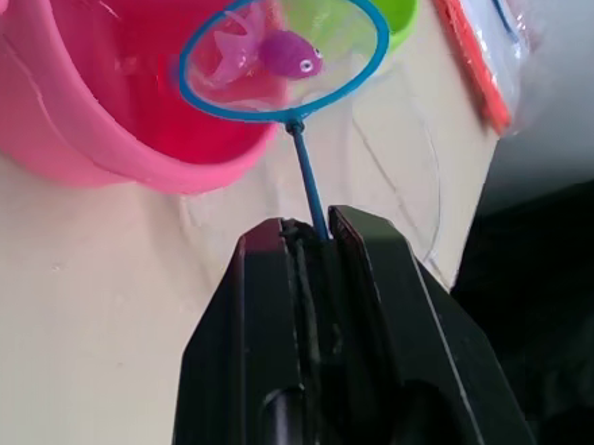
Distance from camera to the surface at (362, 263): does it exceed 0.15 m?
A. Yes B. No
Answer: B
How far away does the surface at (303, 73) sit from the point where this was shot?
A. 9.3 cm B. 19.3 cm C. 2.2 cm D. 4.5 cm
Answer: B
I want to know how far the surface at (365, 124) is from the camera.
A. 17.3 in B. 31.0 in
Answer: A
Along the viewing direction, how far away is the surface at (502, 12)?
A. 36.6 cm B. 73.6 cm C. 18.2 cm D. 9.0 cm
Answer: B
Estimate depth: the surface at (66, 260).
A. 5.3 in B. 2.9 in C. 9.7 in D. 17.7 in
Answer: C
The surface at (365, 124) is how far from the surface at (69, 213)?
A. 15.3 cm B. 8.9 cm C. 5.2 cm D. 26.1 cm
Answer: D
